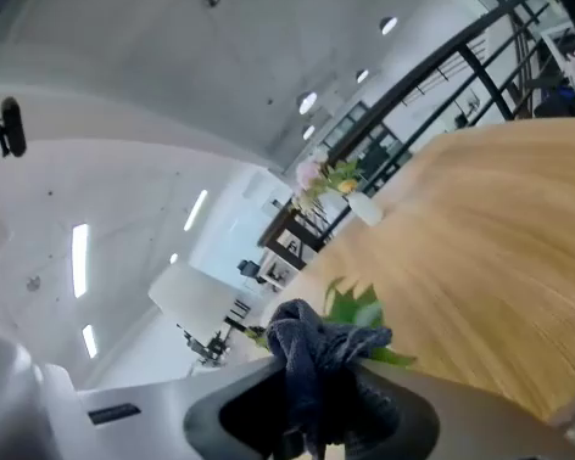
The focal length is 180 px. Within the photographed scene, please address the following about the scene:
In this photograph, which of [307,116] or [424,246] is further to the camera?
[307,116]

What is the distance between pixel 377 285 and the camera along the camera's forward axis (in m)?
0.34

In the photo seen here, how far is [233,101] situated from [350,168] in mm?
3810

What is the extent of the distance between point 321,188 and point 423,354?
465mm

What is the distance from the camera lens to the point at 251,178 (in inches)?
202.79

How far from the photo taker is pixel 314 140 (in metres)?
6.43

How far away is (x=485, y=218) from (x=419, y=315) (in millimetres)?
197

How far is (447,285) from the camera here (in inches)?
7.70

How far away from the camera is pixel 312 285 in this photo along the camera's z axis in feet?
2.08

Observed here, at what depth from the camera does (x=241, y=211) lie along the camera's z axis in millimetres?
5412

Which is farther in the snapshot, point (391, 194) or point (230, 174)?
point (230, 174)

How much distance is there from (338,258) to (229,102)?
152.19 inches

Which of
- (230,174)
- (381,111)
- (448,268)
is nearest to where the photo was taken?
(448,268)

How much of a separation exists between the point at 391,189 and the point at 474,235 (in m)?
0.44

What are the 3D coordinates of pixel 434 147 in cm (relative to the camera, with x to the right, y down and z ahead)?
(50.5, -32.0, 52.4)

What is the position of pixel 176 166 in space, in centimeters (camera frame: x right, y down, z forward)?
(-230.6, -136.4, 362.9)

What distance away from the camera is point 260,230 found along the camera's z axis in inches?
212.77

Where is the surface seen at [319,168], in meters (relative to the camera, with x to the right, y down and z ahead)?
(0.084, -0.170, 0.497)

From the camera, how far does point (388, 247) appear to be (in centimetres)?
39.4

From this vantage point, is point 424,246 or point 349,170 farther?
point 349,170

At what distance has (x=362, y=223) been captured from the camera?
0.63 metres

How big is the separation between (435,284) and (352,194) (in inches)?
14.19

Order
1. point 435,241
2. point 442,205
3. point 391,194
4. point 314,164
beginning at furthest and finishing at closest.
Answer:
point 391,194
point 314,164
point 442,205
point 435,241
